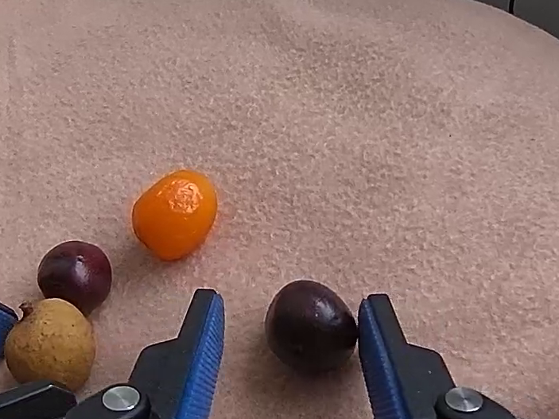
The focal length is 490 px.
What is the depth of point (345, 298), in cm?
13.8
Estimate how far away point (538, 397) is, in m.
0.113
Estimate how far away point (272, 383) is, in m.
0.127
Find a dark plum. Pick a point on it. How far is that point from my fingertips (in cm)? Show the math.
Where the fingertips would meet: pixel (289, 317), depth ≈ 12.9 cm
Dark plum: pixel (311, 327), depth ≈ 11.7 cm
Forward = object depth - fingertip depth = 11.7 - 12.9 = -1.2 cm
Right of the fingertips ≈ 0.5 cm
Down from the fingertips ≈ -0.1 cm
Distance = sqrt(forward^2 + right^2 + down^2) = sqrt((-1.2)^2 + 0.5^2 + (-0.1)^2) = 1.3 cm
